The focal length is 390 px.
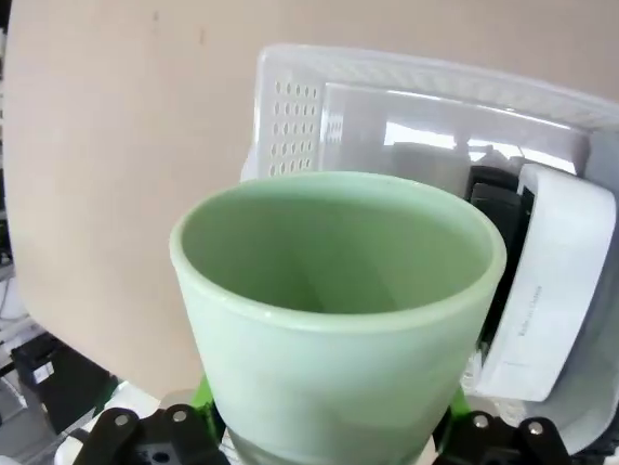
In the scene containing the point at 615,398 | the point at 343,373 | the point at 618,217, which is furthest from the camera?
the point at 618,217

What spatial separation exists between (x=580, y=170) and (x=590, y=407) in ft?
0.483

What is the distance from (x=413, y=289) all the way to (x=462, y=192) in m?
0.153

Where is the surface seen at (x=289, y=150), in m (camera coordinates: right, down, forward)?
(-0.013, -0.052, 0.243)

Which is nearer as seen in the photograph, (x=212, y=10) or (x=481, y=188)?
(x=481, y=188)

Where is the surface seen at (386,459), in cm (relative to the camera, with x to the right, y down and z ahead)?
(2.0, 5.7, 8.6)

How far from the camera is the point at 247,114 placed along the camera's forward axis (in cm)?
29.2

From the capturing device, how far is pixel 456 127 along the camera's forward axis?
23.9 cm

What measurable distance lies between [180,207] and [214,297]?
0.293 m

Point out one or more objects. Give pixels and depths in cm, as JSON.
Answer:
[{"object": "cup", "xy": [336, 318], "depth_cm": 6.2}]

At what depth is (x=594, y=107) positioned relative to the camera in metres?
0.148

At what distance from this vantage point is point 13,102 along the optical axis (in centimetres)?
41.0

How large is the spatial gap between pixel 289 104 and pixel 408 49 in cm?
9.0

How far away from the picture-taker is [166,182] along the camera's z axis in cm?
33.9

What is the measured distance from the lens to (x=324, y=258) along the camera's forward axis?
130 mm

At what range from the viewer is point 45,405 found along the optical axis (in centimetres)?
150.5

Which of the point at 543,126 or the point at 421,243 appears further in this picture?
the point at 543,126

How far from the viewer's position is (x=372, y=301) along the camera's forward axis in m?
0.131
